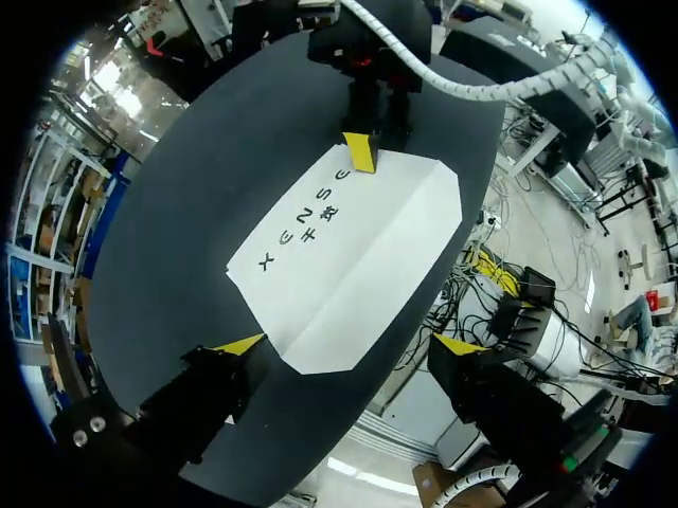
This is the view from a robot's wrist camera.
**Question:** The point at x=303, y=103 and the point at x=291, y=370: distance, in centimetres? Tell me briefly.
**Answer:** Measured in 3D, the distance from the point at x=303, y=103 to the point at x=291, y=370 is 42.3 cm.

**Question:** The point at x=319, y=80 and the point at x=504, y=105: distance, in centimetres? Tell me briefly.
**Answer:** Measured in 3D, the distance from the point at x=319, y=80 to the point at x=504, y=105 is 39.9 cm.

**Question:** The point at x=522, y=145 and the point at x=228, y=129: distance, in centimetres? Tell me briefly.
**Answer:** Measured in 3D, the distance from the point at x=522, y=145 to the point at x=228, y=129 is 180.4 cm.

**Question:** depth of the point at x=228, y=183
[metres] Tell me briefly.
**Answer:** From the lens, the point at x=228, y=183 is about 0.296 m away.

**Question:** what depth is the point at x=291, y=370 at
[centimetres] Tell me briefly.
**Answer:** The estimated depth of the point at x=291, y=370 from the camera is 23.6 cm.

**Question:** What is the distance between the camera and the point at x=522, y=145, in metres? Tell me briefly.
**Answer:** The camera is separated from the point at x=522, y=145 by 1.100 m.

